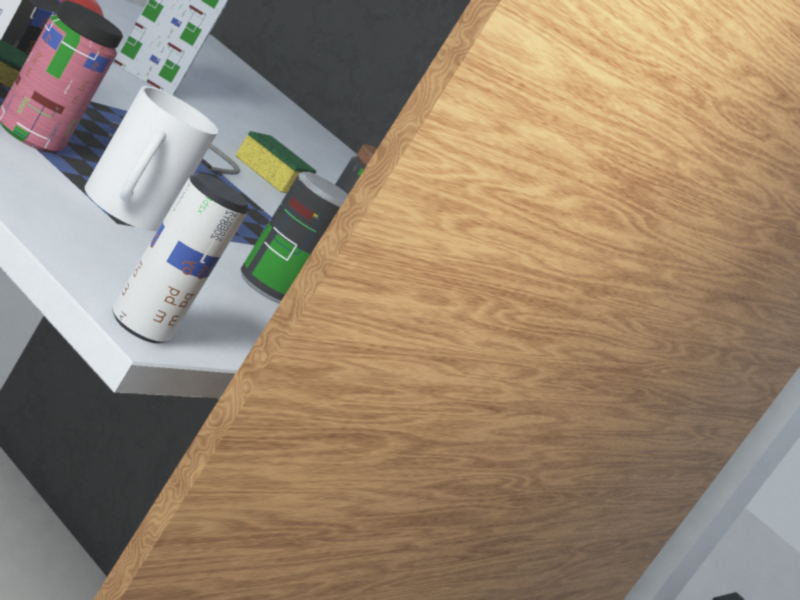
the jar at (60, 77) observed depth: 4.3 feet
the can at (180, 258) camera range: 3.5 feet
nearest to cam (the mug at (150, 158)|the sponge at (272, 160)): the mug
nearest to cam (pixel (153, 291)|pixel (103, 507)): pixel (153, 291)
distance camera to pixel (286, 172): 5.8 feet
pixel (45, 16) depth (from camera): 5.3 feet
spatial distance the jar at (60, 77) to the sponge at (272, 160): 1.6 feet
pixel (138, 220) camera distance: 4.3 feet
